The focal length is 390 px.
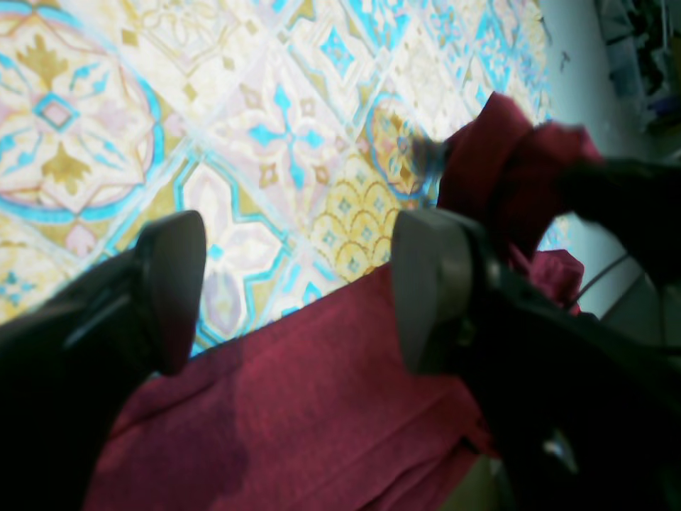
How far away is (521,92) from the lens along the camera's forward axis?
0.561m

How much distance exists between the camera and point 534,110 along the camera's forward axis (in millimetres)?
591

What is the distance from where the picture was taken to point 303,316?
0.229 metres

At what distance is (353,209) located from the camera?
275 millimetres

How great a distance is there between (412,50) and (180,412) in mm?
346

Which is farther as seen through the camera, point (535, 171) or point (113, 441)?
point (535, 171)

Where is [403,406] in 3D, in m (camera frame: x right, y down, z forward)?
(0.042, 0.103, 0.266)

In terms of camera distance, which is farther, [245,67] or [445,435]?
[445,435]

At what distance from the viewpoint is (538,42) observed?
0.638m

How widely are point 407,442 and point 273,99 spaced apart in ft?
0.784

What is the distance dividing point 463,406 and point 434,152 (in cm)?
22.2

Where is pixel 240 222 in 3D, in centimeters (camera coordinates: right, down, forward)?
(-5.4, -1.8, 20.6)

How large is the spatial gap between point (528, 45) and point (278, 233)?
578 mm

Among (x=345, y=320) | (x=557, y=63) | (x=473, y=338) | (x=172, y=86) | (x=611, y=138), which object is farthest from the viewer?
(x=611, y=138)

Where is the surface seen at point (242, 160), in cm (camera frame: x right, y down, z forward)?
(-5.5, -5.2, 21.0)

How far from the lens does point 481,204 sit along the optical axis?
0.338 meters

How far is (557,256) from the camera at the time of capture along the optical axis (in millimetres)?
499

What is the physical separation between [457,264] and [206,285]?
142 millimetres

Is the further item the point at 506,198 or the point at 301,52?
the point at 506,198

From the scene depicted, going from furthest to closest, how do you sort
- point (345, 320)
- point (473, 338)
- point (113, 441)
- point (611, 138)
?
point (611, 138), point (345, 320), point (113, 441), point (473, 338)

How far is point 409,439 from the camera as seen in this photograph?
0.870 feet

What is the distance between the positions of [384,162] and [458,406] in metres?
0.200

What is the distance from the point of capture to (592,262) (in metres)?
0.734
